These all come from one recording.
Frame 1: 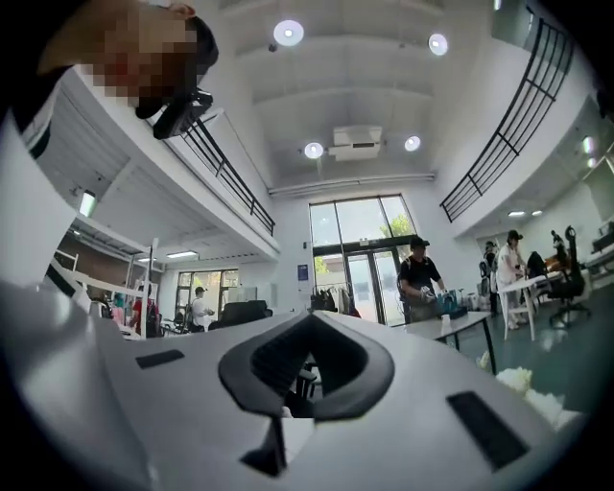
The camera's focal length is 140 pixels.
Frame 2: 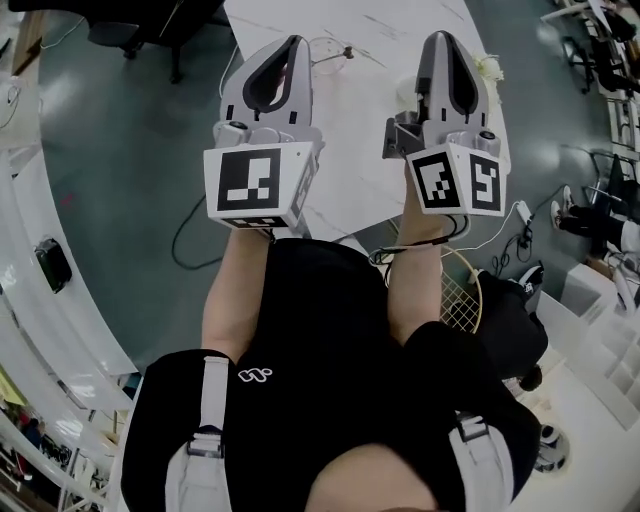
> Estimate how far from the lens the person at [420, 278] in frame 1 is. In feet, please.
5.0 ft
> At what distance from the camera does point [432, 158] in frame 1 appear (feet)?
11.8 ft
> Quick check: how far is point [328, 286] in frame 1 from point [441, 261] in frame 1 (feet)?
10.6 ft
